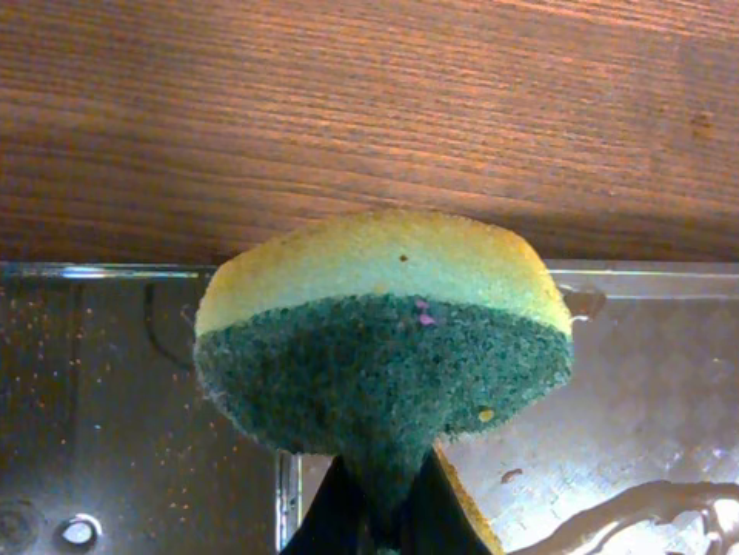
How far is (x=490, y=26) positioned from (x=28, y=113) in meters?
0.17

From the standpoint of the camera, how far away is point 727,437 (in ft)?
0.66

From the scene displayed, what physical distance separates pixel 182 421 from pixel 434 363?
14.6 cm

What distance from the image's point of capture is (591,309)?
191mm

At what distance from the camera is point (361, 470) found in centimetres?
7.9

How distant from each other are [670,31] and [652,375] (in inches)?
5.26

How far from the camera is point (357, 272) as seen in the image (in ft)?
0.21

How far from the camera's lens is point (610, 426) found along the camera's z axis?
19.7 centimetres

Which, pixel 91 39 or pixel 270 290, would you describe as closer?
pixel 270 290

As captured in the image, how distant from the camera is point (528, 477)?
7.75 inches

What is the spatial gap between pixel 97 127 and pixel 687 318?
23.3 cm

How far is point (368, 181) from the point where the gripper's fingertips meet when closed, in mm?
112

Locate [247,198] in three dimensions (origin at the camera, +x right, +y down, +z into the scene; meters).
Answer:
(-0.044, -0.028, 0.181)

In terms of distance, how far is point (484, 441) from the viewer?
194mm

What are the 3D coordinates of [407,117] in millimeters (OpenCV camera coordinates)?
(14, -58, 181)

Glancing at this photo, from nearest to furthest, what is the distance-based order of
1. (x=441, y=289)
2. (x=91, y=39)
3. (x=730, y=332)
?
1. (x=441, y=289)
2. (x=91, y=39)
3. (x=730, y=332)

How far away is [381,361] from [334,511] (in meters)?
0.02

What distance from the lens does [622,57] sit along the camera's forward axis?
184 mm

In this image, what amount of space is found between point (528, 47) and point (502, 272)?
5.81 inches

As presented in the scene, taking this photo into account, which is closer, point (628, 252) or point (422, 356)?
point (422, 356)

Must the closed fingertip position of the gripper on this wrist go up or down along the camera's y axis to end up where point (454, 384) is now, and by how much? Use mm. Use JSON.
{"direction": "up", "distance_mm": 18}

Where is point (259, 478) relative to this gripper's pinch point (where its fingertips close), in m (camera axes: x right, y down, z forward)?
(-0.045, 0.042, 0.095)

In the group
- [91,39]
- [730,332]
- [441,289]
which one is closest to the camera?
[441,289]

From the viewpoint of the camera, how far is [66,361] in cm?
18.3

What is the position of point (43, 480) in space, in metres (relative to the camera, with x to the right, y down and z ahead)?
(-0.119, 0.074, 0.187)

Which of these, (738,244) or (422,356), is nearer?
(422,356)

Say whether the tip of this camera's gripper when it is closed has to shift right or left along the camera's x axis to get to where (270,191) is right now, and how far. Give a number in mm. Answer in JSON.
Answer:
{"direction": "left", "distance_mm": 39}
